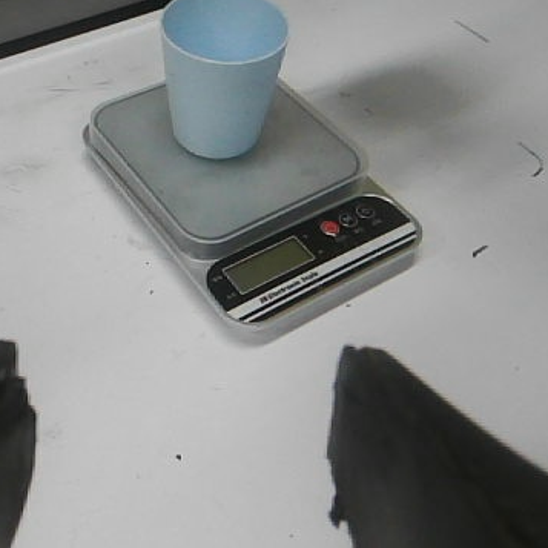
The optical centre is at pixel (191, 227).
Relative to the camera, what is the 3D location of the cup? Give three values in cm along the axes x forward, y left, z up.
(46.4, -2.0, 11.8)

